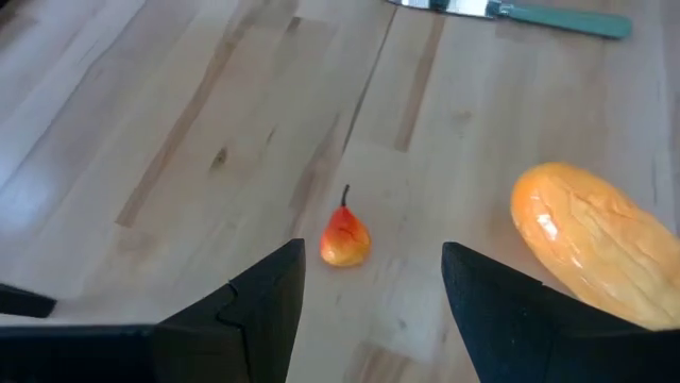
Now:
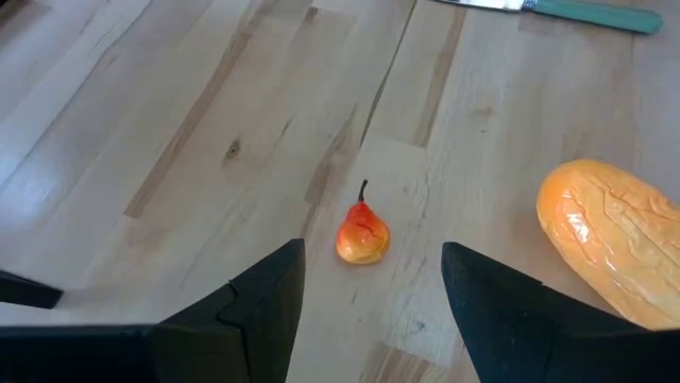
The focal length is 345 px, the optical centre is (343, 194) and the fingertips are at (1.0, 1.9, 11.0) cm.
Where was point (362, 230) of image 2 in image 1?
[344, 234]
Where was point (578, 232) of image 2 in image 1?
[547, 232]
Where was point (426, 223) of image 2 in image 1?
[407, 226]
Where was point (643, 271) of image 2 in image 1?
[605, 267]
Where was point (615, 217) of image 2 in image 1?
[580, 217]
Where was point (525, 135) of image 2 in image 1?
[501, 138]
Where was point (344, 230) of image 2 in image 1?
[327, 235]
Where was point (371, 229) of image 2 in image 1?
[352, 233]
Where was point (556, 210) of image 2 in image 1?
[526, 211]
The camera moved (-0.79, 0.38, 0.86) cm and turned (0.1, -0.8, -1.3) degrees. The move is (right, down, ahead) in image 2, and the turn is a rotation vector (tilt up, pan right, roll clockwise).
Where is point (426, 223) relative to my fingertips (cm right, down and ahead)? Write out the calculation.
Same point in image 1: (407, 226)
Lens distortion: small
Corrected for the turn = (407, 226) rotated by (-0.1, 0.8, 1.3) degrees = (411, 228)
Shift in x = 411 - 426 = -15 px
Pixels from centre = 411 - 343 = 68 px
Depth = (focal length * move right - pixels from centre * move ahead) / shift = (345 * (-0.79) - 68 * 0.86) / (-15) = (-272.55 - 58.48) / (-15) = -331.03 / (-15) = 22.1 cm
Right of the camera = (x - centre x) * depth / focal length = (426 - 343) * 22.1 / 345 = 5.3 cm
Down from the camera = (y - centre y) * depth / focal length = (223 - 194) * 22.1 / 345 = 1.9 cm
Offset = (right, down, depth) - fingertips = (5.3, 1.9, 22.1) - (1.0, 1.9, 11.0) = (4.3, 0.0, 11.1) cm
Is that point where the fingertips would close? no
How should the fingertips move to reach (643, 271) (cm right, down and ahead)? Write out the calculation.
Same point in image 1: (605, 267)
Lens distortion: small
Corrected for the turn = (605, 267) rotated by (-0.1, 0.8, 1.3) degrees = (611, 274)
Shift in x = 611 - 643 = -32 px
Pixels from centre = 611 - 343 = 268 px
Depth = (focal length * move right - pixels from centre * move ahead) / shift = (345 * (-0.79) - 268 * 0.86) / (-32) = (-272.55 - 230.48) / (-32) = -503.03 / (-32) = 15.7 cm
Right of the camera ≈ 13.9 cm
Down from the camera ≈ 3.5 cm
Offset = (right, down, depth) - fingertips = (13.9, 3.5, 15.7) - (1.0, 1.9, 11.0) = (12.9, 1.6, 4.7) cm
Is that point where the fingertips would close? no
